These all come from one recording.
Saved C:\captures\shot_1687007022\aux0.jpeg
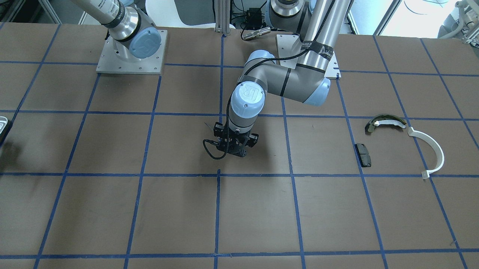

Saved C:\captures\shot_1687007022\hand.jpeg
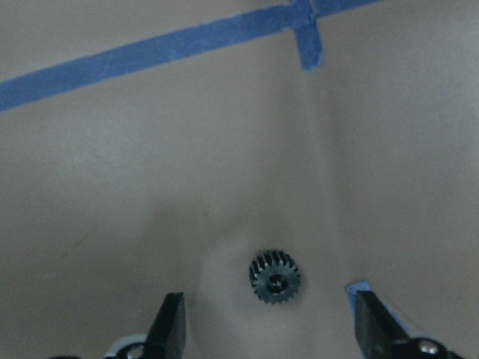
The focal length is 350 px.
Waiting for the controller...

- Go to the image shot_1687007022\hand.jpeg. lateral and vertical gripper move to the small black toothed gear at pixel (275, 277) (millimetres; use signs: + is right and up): 3, 14
